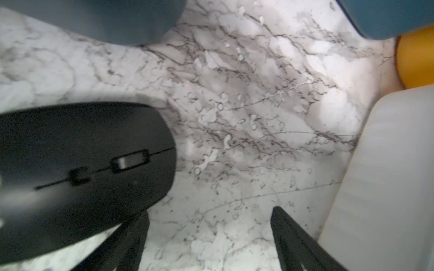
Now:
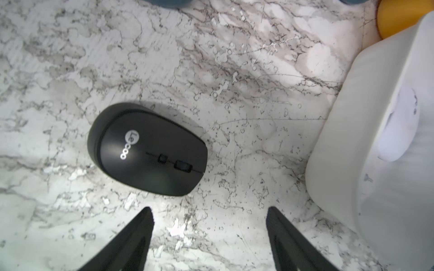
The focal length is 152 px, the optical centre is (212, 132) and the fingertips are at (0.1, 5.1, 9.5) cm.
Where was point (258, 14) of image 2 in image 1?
[261, 51]
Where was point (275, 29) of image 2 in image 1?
[283, 72]
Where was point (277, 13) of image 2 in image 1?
[286, 50]
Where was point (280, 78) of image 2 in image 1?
[287, 137]
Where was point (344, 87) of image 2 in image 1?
[363, 145]
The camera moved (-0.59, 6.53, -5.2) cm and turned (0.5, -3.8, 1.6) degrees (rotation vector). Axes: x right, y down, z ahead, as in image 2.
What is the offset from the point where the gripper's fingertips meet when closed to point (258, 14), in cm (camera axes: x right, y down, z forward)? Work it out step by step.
In image 1: (261, 51)
Lens distortion: small, but non-square pixels can throw off triangulation
Depth ≈ 17.7 cm
Right of the camera ≈ 5.4 cm
Down from the camera ≈ -12.9 cm
From the fingertips = (right, down, depth) − fingertips = (5.4, -12.9, 17.7) − (0.1, 5.1, 9.5) = (5.3, -18.0, 8.2) cm
Is that point where the fingertips would close? no
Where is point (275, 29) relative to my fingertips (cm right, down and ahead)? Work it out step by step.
In image 1: (283, 72)
Lens distortion: small, but non-square pixels can throw off triangulation
Depth ≈ 18.3 cm
Right of the camera ≈ 7.6 cm
Down from the camera ≈ -11.6 cm
From the fingertips = (right, down, depth) − fingertips = (7.6, -11.6, 18.3) − (0.1, 5.1, 9.5) = (7.5, -16.7, 8.8) cm
Is that point where the fingertips would close? no
